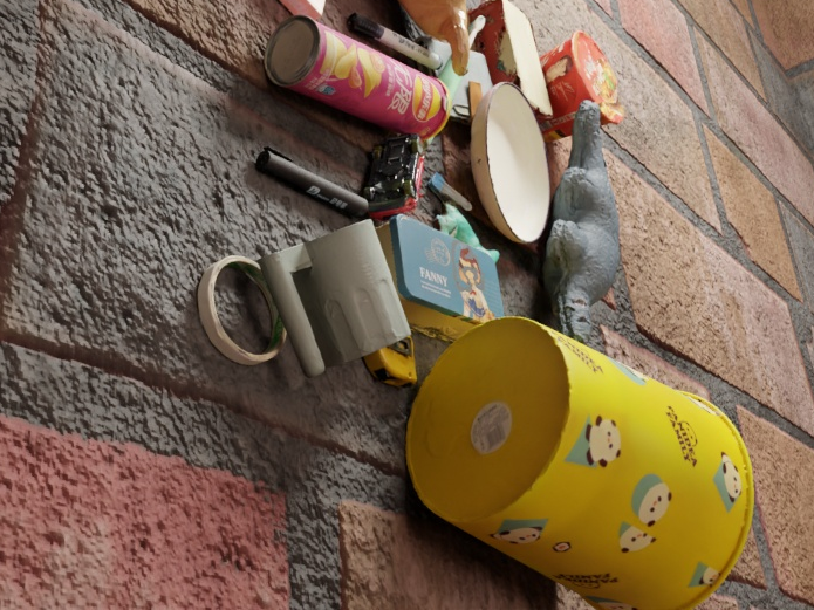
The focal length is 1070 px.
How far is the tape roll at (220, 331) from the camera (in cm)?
83.4
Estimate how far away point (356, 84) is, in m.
1.02
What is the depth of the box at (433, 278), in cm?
103.5
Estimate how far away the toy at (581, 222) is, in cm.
132.0
